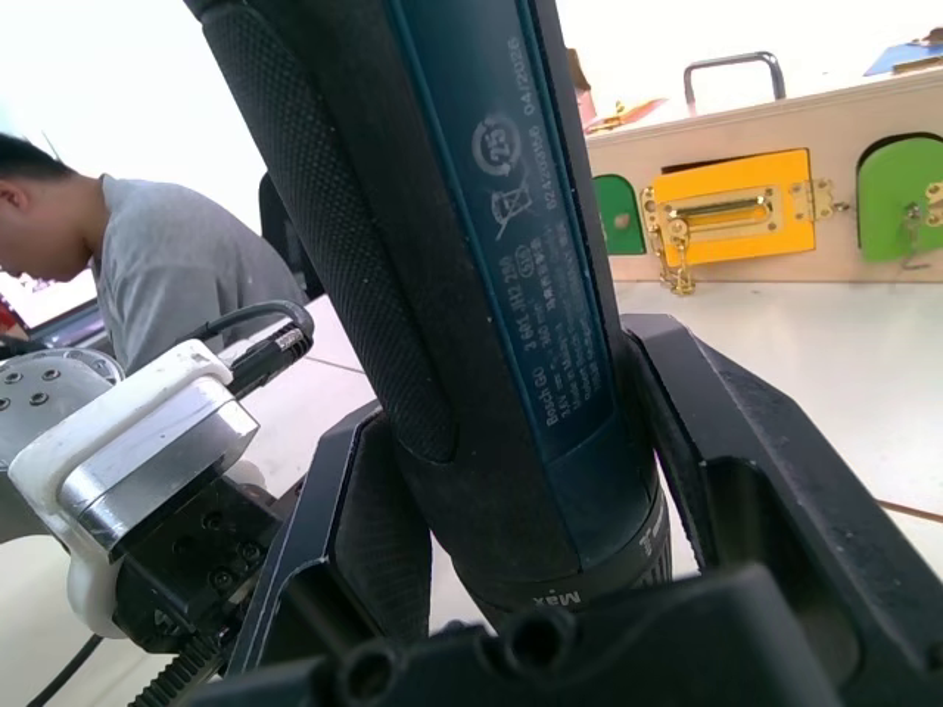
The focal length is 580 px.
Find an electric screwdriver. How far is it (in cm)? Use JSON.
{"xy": [414, 124], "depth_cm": 5.4}
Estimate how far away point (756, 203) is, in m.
0.389
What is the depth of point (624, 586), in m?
0.080
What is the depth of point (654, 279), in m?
0.474
